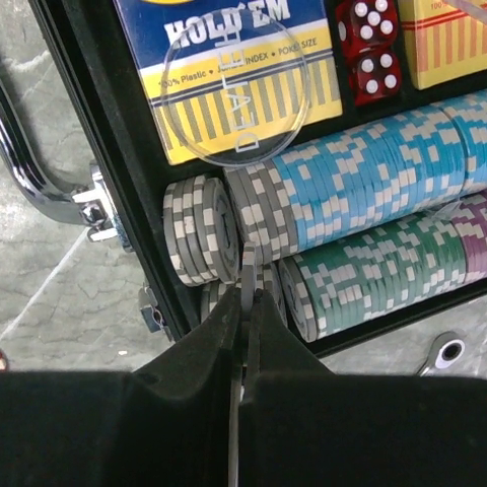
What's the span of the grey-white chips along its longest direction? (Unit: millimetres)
37 millimetres.

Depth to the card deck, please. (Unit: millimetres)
137 millimetres.

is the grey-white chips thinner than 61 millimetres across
Yes.

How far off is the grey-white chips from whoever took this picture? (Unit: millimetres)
150 millimetres.

